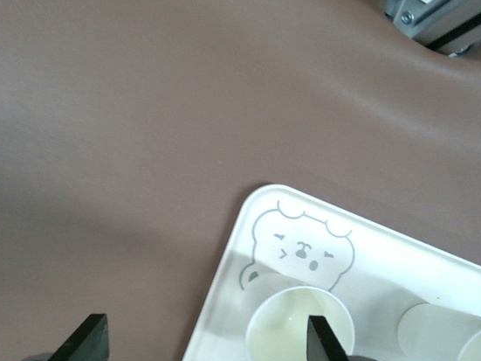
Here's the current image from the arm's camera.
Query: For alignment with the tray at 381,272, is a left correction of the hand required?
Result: No.
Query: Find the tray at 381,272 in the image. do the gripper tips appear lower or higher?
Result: Lower.
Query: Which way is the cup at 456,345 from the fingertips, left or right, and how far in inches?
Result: Right by 7.2 in.
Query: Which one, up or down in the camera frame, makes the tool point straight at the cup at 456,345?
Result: Down.
